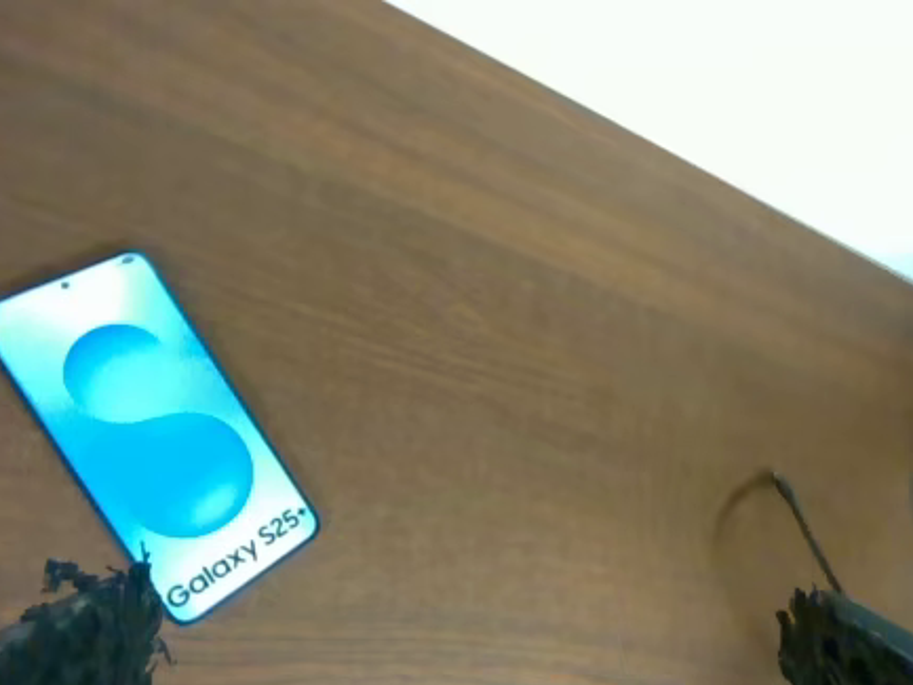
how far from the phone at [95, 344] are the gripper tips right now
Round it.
11 inches

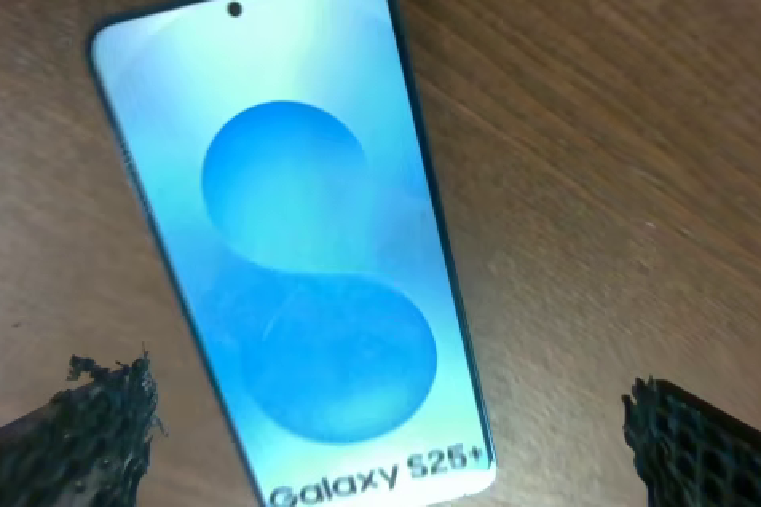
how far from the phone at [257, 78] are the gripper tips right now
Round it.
4 inches

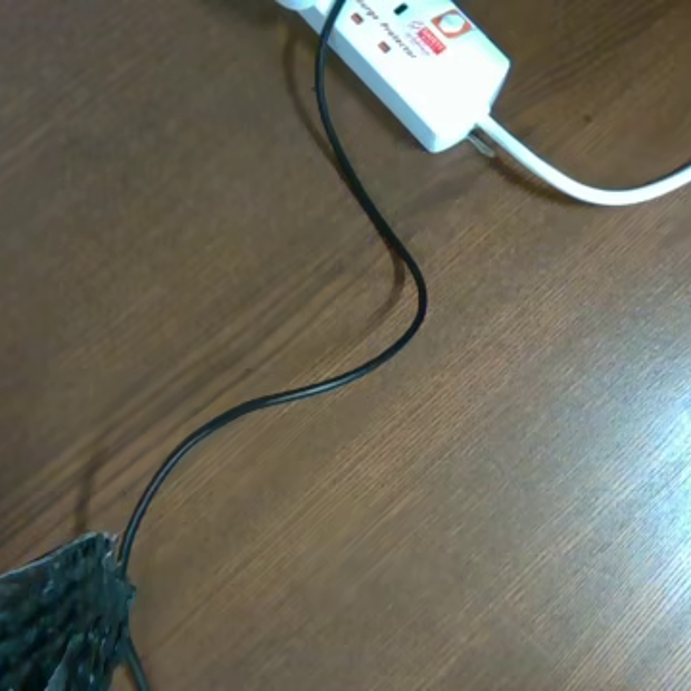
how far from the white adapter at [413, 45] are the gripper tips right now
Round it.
12 inches

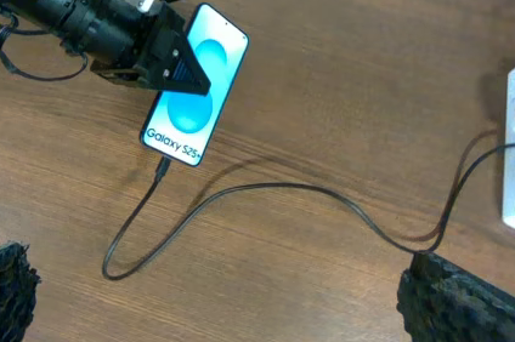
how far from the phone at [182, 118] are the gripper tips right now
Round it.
12 inches

